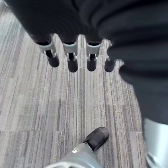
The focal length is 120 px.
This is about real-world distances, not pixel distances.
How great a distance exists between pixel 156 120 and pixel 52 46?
0.12 m

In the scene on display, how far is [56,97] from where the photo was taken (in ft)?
1.88

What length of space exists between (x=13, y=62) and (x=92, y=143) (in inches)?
21.69

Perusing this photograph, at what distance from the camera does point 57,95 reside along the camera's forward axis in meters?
0.57

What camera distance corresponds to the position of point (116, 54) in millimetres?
60

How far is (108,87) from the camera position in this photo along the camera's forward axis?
0.59 meters

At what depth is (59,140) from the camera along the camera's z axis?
499 mm

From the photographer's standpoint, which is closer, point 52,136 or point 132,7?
point 132,7

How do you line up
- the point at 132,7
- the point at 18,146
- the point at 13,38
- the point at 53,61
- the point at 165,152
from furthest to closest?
1. the point at 13,38
2. the point at 18,146
3. the point at 53,61
4. the point at 165,152
5. the point at 132,7

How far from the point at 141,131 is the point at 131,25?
1.841 ft

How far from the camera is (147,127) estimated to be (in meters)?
0.08

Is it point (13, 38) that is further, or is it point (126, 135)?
point (13, 38)

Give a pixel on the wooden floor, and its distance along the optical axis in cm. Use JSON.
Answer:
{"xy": [15, 105], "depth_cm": 55.9}

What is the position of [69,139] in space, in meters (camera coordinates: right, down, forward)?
(-0.058, 0.227, 0.501)

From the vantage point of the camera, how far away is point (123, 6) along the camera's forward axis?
44 mm

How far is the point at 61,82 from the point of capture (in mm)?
601

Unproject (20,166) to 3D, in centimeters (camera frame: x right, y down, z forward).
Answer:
(-24.1, 31.4, 46.7)

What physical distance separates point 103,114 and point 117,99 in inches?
3.69
